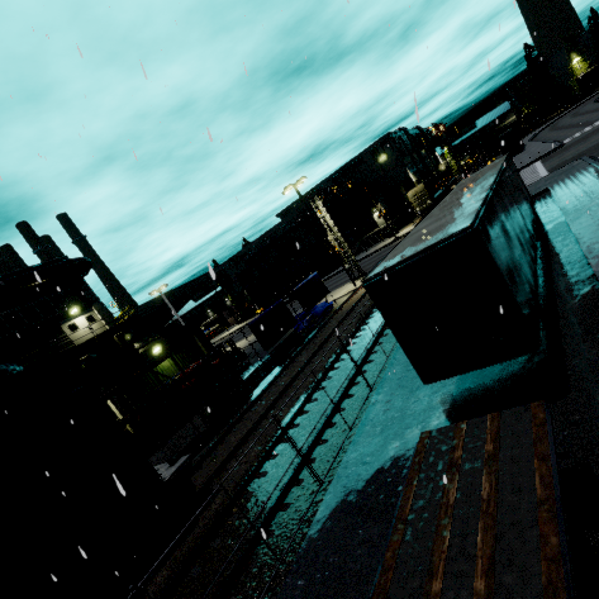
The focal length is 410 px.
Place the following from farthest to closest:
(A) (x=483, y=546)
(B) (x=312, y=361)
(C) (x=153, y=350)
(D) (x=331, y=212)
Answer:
(D) (x=331, y=212), (C) (x=153, y=350), (B) (x=312, y=361), (A) (x=483, y=546)

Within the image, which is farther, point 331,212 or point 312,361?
point 331,212

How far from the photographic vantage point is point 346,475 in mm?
9387

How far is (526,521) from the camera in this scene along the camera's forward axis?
4008 mm

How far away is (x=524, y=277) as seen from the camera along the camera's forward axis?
9.39m

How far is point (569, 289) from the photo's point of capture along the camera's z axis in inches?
464

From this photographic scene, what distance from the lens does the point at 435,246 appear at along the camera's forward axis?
310 inches

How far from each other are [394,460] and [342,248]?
2981 centimetres

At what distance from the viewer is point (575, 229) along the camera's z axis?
1480 cm

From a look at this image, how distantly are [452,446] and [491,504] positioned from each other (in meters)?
1.40

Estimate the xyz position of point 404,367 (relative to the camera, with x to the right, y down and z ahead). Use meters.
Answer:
(3.74, 2.42, 13.77)

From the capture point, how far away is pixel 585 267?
12.4 meters

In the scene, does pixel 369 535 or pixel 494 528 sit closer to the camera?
pixel 494 528

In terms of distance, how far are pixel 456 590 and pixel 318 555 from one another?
172 inches

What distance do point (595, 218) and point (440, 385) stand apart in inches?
383

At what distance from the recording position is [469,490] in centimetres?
487

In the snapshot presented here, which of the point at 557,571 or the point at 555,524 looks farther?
the point at 555,524

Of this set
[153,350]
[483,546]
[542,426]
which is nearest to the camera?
[483,546]

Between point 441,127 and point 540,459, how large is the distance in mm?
46462

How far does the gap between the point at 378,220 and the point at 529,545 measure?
70.2 metres

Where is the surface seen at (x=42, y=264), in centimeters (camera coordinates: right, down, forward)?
(-1991, -265, 3406)

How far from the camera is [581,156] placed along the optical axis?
29.3 m

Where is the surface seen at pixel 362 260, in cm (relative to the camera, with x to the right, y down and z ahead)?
(887, -518, 5455)
